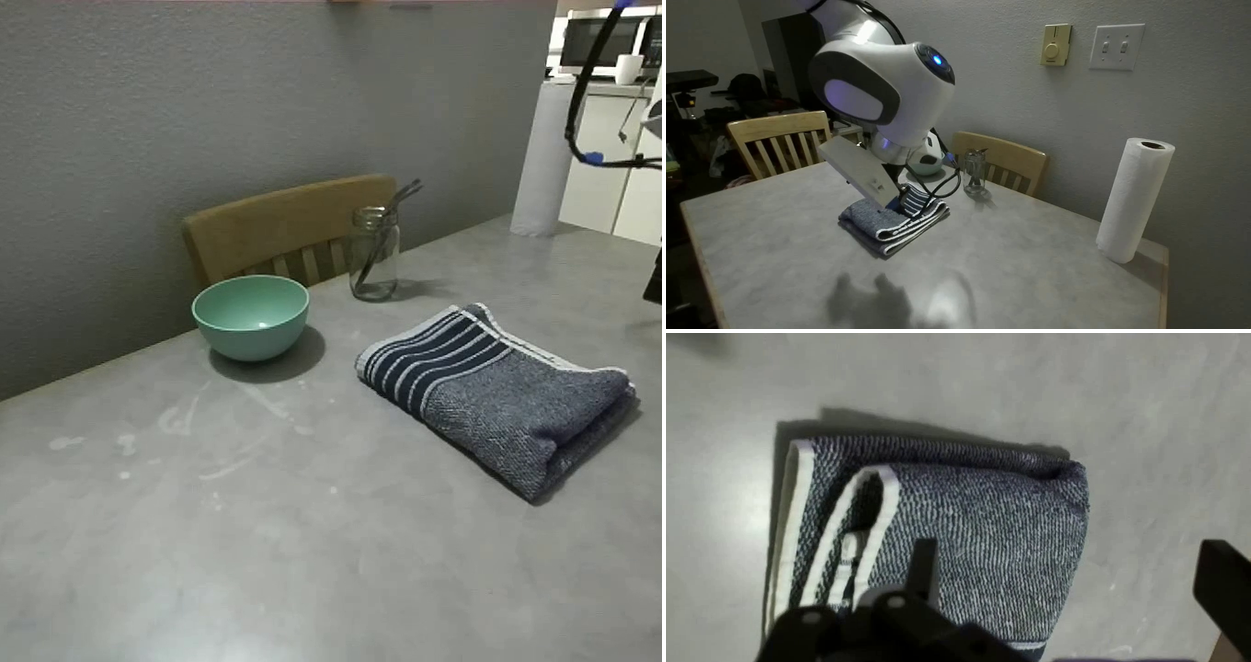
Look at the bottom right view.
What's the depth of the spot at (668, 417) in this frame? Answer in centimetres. 21.7 cm
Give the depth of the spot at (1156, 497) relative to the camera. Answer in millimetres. 478 mm
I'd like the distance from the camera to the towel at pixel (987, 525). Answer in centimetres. 28.0 cm
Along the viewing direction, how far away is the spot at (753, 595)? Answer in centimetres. 26.9 cm
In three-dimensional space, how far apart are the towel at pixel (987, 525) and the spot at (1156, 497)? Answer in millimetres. 271 mm
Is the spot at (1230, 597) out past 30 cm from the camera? no
